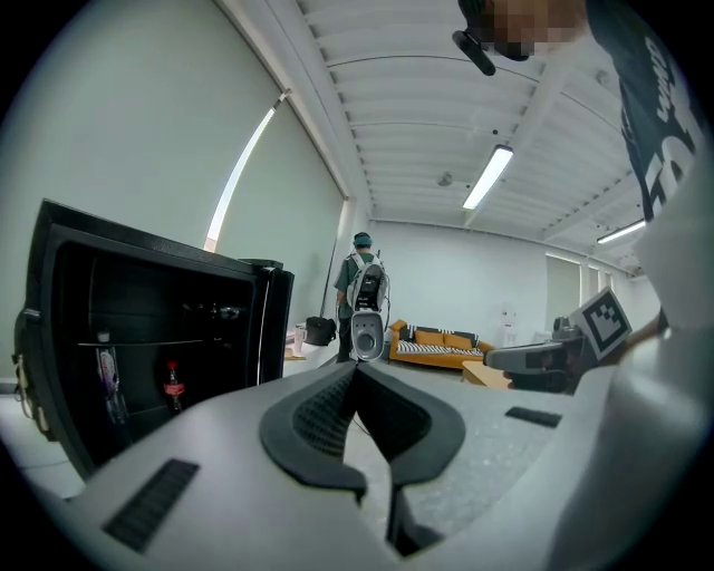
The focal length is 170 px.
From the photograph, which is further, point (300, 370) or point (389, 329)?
point (389, 329)

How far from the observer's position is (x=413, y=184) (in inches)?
94.20

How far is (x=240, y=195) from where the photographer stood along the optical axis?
2.890ft

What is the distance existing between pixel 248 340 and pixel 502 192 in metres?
3.376

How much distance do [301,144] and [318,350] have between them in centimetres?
216.3

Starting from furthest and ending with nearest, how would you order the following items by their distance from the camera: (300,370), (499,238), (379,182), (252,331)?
(499,238)
(379,182)
(300,370)
(252,331)

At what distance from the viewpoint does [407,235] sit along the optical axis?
10.929 feet

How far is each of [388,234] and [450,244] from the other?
128.0 cm

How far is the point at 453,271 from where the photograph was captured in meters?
3.034

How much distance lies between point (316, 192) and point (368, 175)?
44.32 inches

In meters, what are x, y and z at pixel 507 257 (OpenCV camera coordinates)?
(3.119, -0.528, 2.777)

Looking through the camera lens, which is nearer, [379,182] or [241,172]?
[241,172]

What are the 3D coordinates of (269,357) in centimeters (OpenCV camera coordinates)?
(-17.9, 15.5, 30.8)

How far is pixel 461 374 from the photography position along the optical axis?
224.6 cm

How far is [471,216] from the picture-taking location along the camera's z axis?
2.622 meters

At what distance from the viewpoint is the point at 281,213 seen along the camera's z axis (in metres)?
1.298

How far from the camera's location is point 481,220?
288.3 centimetres

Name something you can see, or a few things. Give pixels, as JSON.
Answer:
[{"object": "soda bottle", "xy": [173, 385]}]
